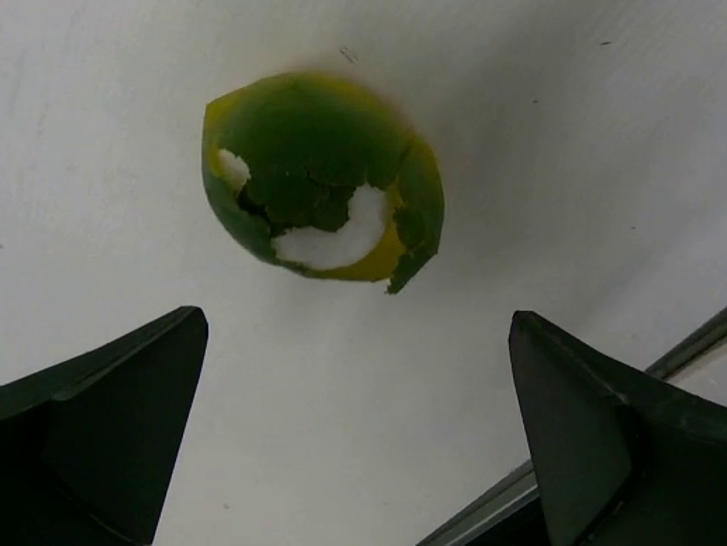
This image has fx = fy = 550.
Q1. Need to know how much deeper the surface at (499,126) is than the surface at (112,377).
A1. about 9.5 cm

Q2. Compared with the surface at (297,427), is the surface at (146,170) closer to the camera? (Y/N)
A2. Y

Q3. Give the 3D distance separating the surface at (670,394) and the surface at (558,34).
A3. about 13.3 cm

